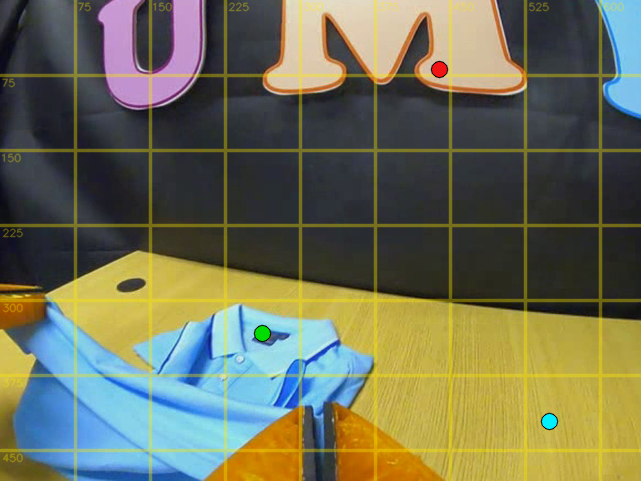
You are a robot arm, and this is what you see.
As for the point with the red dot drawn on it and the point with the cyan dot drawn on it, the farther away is the point with the red dot drawn on it.
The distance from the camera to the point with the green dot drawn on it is 18 inches.
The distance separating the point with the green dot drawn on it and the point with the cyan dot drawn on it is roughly 14 inches.
